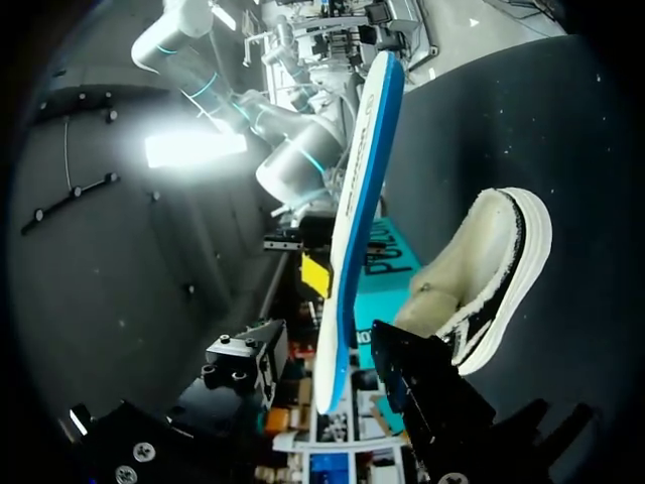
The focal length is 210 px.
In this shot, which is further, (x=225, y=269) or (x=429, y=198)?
(x=225, y=269)

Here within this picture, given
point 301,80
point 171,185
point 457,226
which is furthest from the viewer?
point 171,185

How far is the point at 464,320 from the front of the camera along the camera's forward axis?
13.7cm

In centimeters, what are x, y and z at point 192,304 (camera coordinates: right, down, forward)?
(-203.9, 83.9, 265.2)

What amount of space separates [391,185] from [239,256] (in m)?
4.086

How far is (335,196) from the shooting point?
15.73 inches

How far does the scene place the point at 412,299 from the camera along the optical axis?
0.694ft

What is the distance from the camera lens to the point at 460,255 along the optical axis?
0.175 m

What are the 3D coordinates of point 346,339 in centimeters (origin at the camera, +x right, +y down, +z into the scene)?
(0.8, 4.4, 9.6)

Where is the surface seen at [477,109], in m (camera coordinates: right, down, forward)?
(0.166, -0.155, 0.156)

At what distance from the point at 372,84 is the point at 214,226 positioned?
3.786m

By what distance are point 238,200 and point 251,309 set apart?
2.223m

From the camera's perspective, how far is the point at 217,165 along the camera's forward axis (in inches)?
129.38

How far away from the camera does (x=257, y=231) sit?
5.002 meters

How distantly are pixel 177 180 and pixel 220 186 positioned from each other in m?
1.118

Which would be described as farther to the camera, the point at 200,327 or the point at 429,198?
the point at 200,327

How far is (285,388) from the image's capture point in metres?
2.040

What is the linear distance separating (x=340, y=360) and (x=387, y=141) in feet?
0.339

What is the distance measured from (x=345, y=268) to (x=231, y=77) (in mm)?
4747

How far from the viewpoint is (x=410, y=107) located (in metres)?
0.344

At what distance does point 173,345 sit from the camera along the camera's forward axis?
2.112m

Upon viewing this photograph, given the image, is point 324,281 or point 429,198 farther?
point 429,198

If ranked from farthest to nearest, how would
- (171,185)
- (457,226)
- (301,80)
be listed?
(171,185), (301,80), (457,226)
